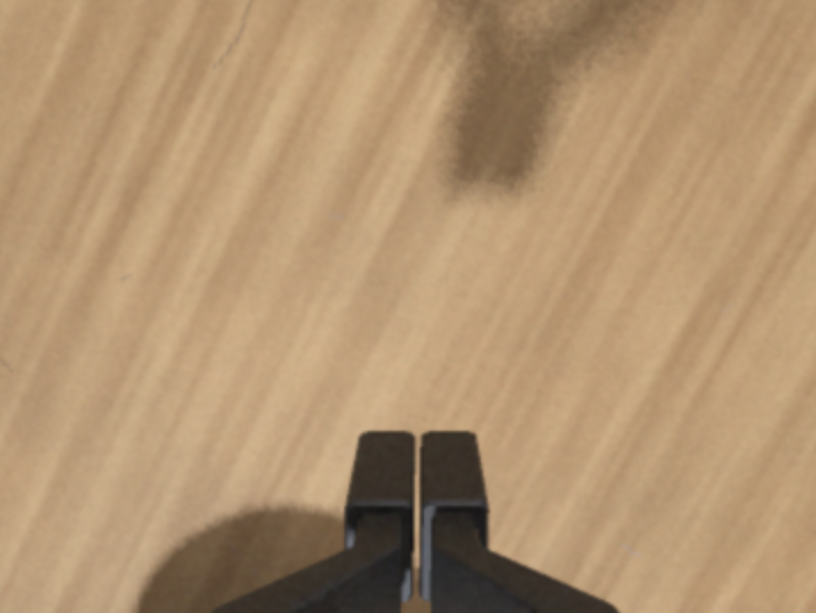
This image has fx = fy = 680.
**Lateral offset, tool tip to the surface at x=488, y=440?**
right by 17 mm

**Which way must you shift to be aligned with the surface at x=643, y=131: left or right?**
right

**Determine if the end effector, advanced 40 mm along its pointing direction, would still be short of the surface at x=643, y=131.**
yes

